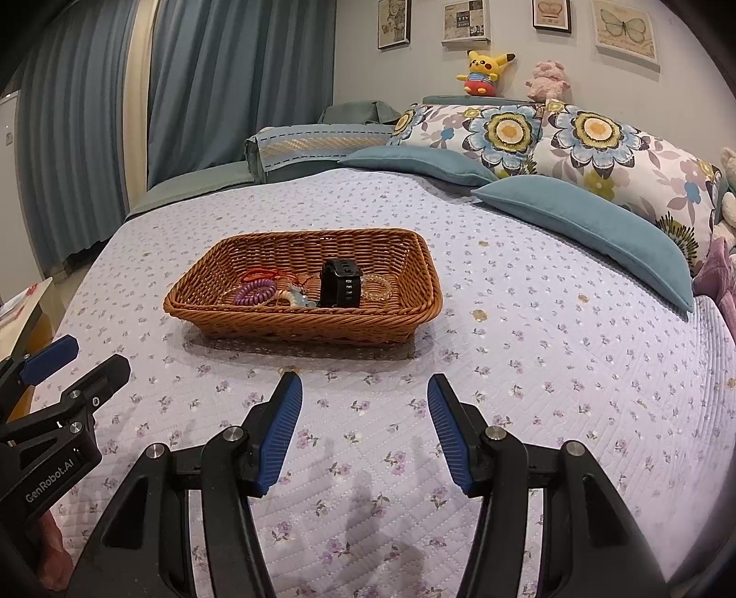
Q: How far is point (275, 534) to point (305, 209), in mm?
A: Approx. 663 mm
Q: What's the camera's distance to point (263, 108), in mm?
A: Approx. 1753 mm
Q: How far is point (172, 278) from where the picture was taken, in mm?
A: Approx. 390 mm
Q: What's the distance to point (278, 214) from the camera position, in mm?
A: Approx. 637 mm
